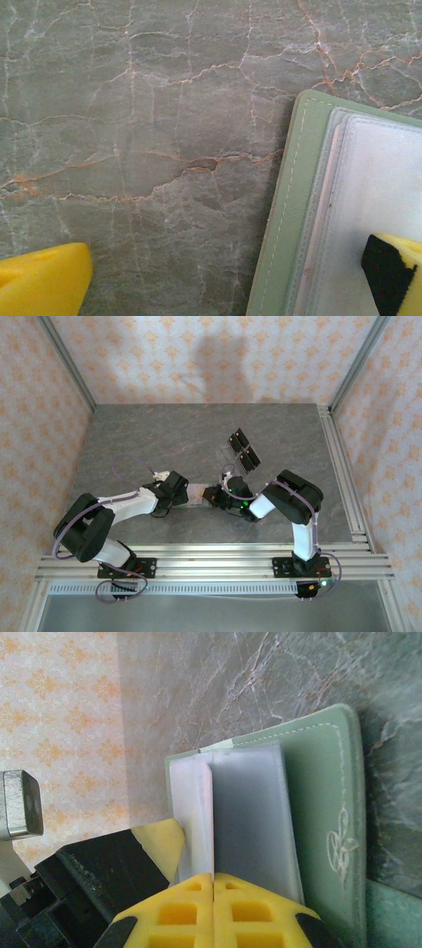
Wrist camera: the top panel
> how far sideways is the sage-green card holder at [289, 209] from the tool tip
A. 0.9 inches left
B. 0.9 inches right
B
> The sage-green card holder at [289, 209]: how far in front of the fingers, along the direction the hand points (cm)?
1.2 centimetres
